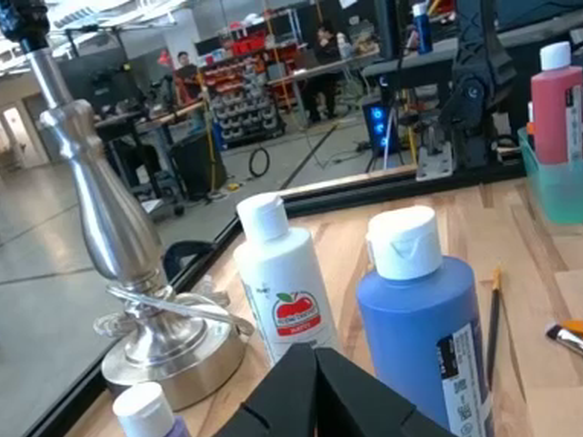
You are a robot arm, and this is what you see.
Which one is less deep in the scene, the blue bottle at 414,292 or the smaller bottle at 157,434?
blue bottle
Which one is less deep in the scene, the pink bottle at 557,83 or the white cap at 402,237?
white cap
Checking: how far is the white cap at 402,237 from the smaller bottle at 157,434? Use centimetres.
19.5
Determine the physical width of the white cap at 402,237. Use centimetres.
3.0
